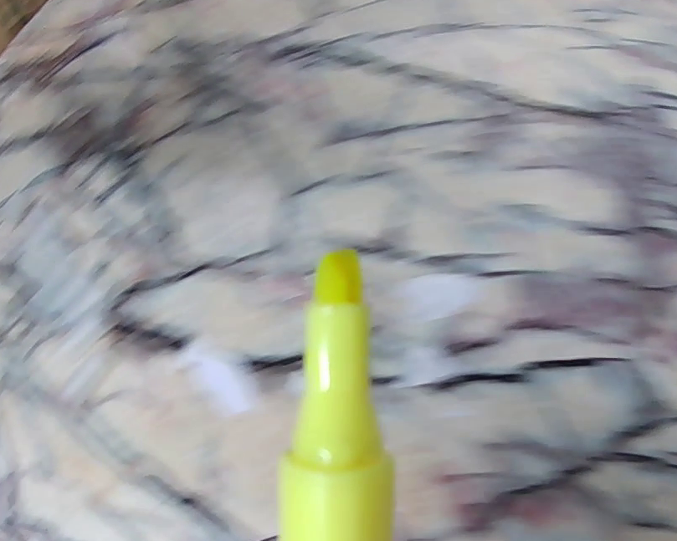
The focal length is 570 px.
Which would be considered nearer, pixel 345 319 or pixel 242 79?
pixel 345 319

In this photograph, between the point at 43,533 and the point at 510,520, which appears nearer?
the point at 510,520

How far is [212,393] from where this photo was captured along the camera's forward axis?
0.270 metres

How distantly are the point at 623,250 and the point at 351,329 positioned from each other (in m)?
0.236

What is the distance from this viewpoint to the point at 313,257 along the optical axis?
0.963 feet

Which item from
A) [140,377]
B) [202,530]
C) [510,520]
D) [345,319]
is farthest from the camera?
[140,377]

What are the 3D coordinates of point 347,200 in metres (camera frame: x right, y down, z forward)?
(0.005, -0.038, 0.307)

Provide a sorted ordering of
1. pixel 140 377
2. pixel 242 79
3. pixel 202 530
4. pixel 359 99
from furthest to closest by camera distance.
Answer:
pixel 242 79
pixel 359 99
pixel 140 377
pixel 202 530

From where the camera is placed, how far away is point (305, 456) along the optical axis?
0.202 feet

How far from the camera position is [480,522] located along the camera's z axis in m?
0.212

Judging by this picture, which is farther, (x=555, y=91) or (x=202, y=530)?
(x=555, y=91)

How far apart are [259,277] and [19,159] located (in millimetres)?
284

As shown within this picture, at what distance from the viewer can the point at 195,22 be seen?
44.4 cm

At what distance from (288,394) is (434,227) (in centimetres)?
11.1

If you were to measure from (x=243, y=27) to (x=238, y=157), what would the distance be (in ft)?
0.484

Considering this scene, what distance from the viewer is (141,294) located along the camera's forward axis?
312mm

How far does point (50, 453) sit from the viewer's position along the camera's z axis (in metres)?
0.277

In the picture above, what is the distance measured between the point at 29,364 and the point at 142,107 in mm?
208

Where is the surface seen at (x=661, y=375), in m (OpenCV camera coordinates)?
(0.147, 0.045, 0.220)

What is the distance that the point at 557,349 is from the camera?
0.239 m

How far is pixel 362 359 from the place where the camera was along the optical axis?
6.4 centimetres

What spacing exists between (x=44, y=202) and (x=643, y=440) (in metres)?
0.413

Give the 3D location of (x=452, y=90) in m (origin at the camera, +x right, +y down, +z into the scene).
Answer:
(0.069, -0.111, 0.329)
